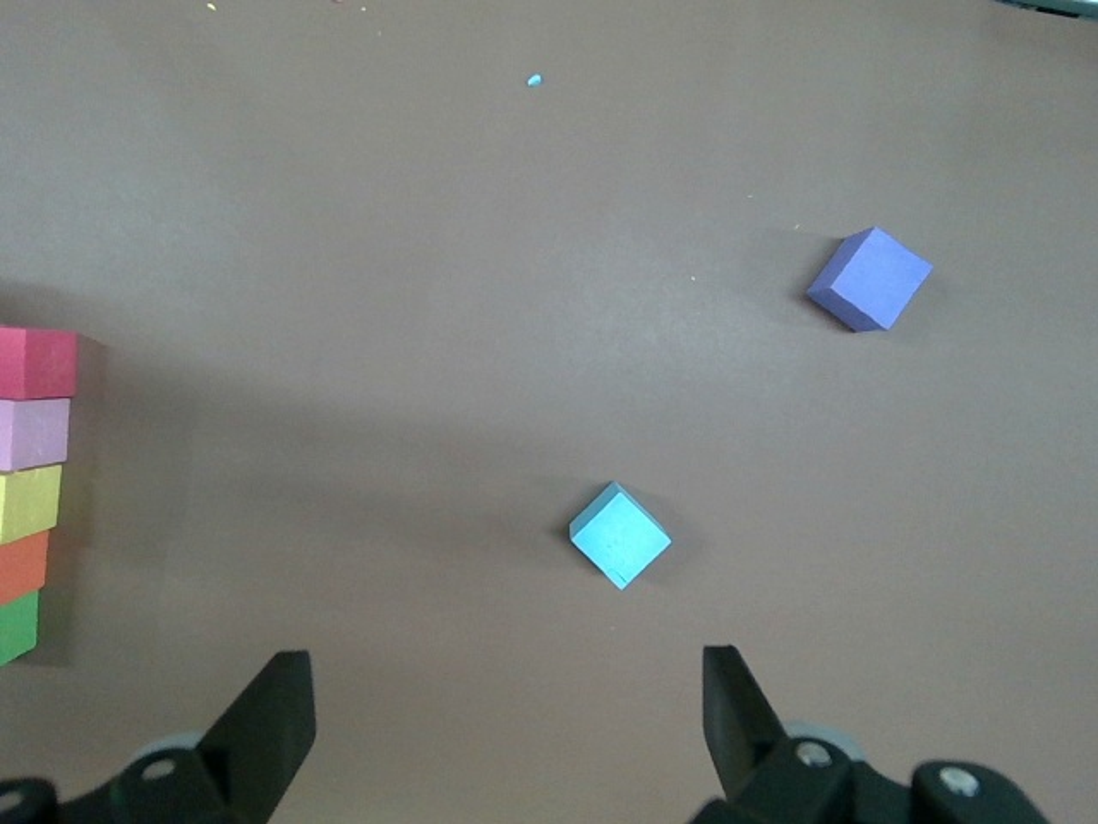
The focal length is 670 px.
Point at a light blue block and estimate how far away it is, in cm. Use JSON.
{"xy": [615, 533], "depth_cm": 55.5}
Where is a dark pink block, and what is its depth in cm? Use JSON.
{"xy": [36, 356], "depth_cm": 55.4}
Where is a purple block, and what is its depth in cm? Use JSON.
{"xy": [31, 424], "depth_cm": 56.8}
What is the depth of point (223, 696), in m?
0.628
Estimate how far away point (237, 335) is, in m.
0.601
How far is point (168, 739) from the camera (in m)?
0.632
